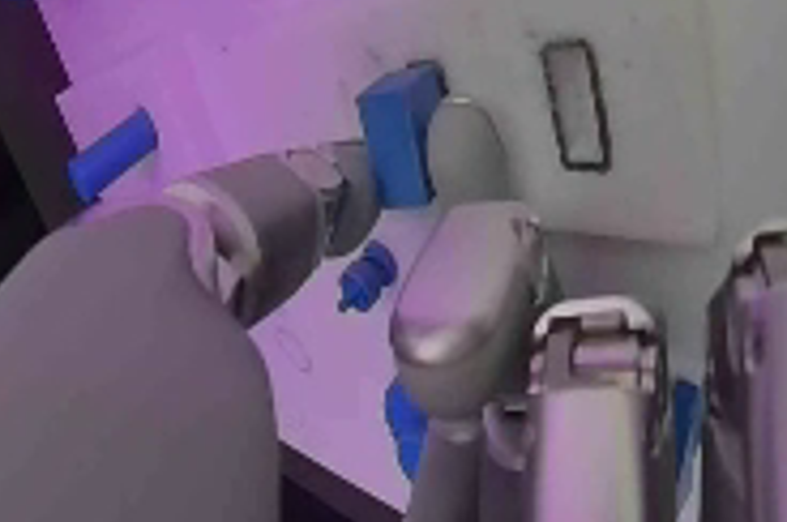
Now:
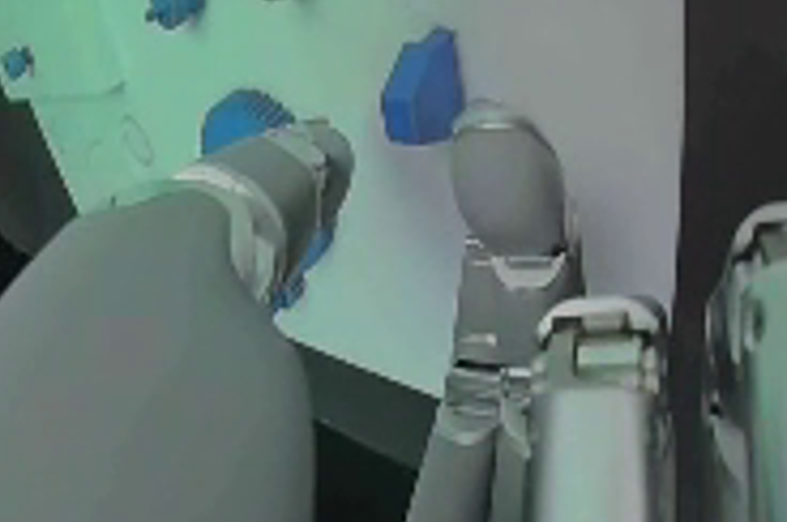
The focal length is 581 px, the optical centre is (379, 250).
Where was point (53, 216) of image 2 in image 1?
hidden
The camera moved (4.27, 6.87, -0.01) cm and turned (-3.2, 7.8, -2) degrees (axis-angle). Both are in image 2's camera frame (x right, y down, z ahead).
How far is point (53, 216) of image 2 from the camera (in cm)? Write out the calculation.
Match in image 1: hidden, so can't triangulate
Depth by eye ≈ 40.8 cm
